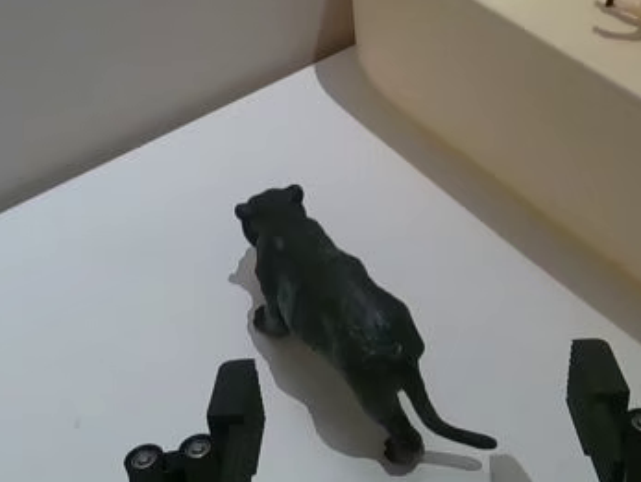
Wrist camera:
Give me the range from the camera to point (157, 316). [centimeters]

Maybe 25 centimeters.

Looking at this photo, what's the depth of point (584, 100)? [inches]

Approximately 8 inches.

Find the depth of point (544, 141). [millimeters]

237 millimeters, roughly.

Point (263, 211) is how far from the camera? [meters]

Maybe 0.23 meters.

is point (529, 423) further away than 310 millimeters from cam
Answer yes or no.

no

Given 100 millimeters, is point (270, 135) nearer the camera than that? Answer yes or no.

no

